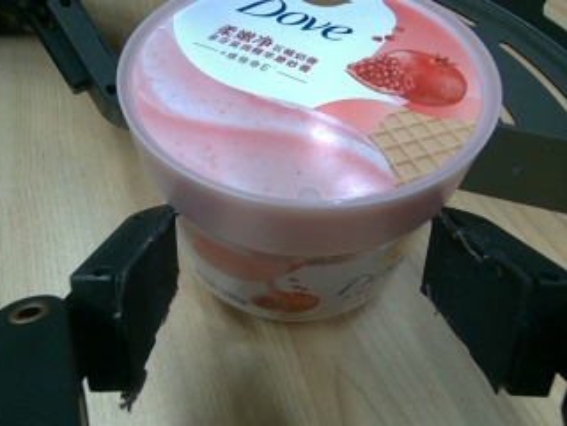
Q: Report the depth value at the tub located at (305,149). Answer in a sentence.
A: Relative to the camera, the tub located at (305,149) sits at a depth of 0.073 metres.
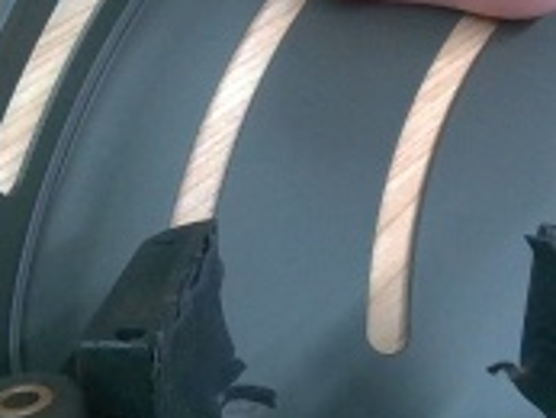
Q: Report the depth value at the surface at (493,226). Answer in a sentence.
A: Relative to the camera, the surface at (493,226) sits at a depth of 0.141 metres.
